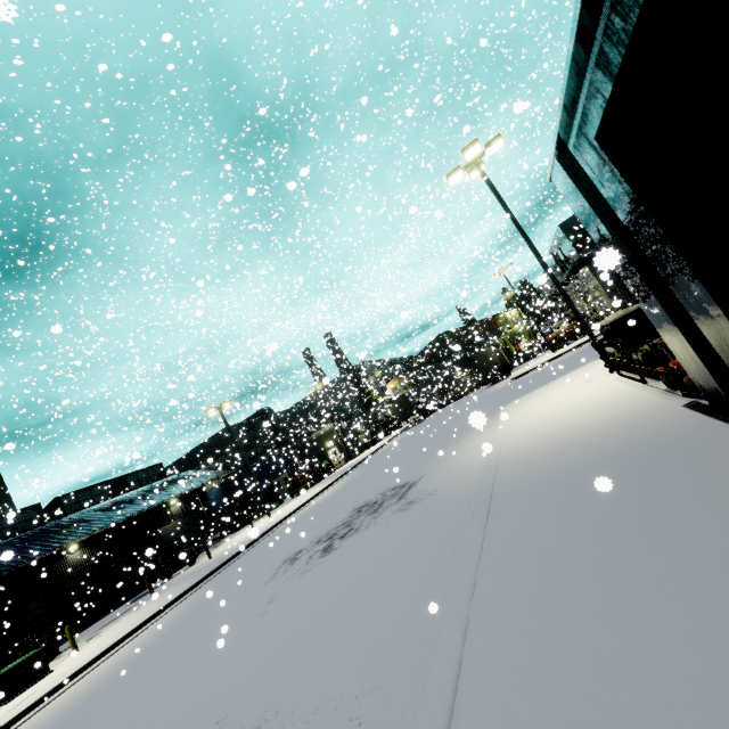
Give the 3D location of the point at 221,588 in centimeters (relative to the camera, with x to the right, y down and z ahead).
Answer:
(-563, 882, 1437)

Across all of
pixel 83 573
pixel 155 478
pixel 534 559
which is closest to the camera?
pixel 534 559

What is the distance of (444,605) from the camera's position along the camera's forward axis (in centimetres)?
506

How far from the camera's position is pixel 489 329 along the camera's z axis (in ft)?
185

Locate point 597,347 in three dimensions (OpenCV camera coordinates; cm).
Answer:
(794, -56, 1243)

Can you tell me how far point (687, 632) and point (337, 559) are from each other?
28.0 ft

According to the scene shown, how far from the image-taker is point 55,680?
509 inches

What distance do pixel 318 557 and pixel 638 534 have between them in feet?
30.7

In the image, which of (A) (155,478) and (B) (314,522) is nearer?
(B) (314,522)

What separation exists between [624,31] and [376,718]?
7.25 meters

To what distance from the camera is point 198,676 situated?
7.40 meters

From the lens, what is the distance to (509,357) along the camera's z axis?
182ft

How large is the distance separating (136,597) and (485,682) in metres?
32.1

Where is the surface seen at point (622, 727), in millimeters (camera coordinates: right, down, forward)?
(1656, 2329, 2340)

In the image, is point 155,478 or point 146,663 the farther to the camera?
point 155,478

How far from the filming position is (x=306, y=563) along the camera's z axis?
11.2m

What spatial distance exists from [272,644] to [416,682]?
429 centimetres

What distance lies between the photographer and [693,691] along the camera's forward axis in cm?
232

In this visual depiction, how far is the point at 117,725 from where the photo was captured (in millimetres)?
7207

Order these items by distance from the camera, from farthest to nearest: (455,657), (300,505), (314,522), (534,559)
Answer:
(300,505)
(314,522)
(534,559)
(455,657)

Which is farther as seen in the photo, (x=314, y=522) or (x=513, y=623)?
(x=314, y=522)

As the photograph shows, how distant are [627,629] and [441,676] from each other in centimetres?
172

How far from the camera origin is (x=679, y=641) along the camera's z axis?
8.75 feet
